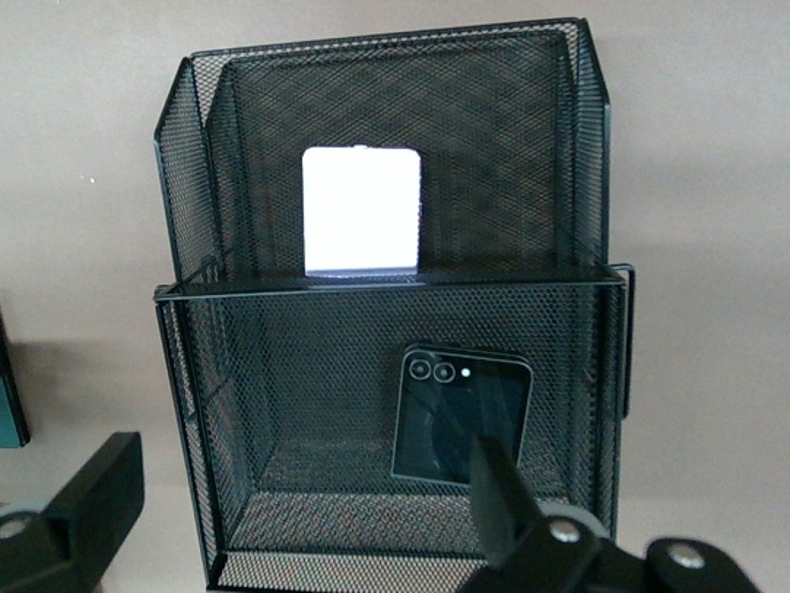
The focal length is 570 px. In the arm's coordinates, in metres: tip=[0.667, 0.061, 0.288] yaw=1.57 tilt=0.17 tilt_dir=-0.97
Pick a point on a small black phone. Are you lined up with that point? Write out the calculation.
Small black phone: at (457, 395)
Where the gripper would land: (375, 271)
Offset right in the picture ≈ 0.051 m
Offset up in the picture ≈ -0.056 m
Picture right, in the arm's axes = (cos(yaw), sin(yaw)) = (cos(1.57), sin(1.57)) = (0.001, 1.000)
Picture up, in the arm's axes = (-sin(yaw), cos(yaw)) = (-1.000, 0.001)
Move = offset right × picture right + offset up × picture up = 0.051 × (0.001, 1.000) + (-0.056) × (-1.000, 0.001) = (0.056, 0.051) m
Target = tip + move = (0.667, 0.061) + (0.056, 0.051) = (0.723, 0.112) m
Length of the move = √(0.056² + 0.051²) = 0.076 m
Lined up (within 0.02 m)? 0.076 ≥ 0.02, so no
